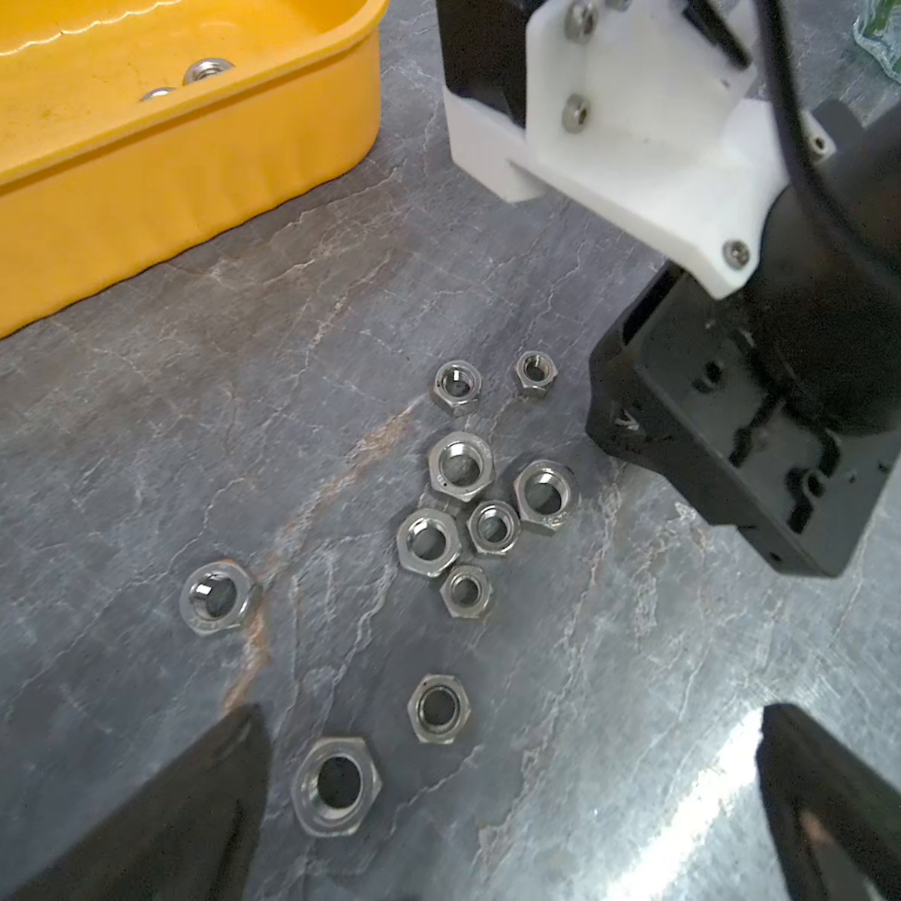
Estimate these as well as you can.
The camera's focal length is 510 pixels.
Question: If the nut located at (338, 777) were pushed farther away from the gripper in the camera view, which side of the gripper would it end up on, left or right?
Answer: left

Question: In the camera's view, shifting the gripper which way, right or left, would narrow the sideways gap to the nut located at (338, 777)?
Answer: left

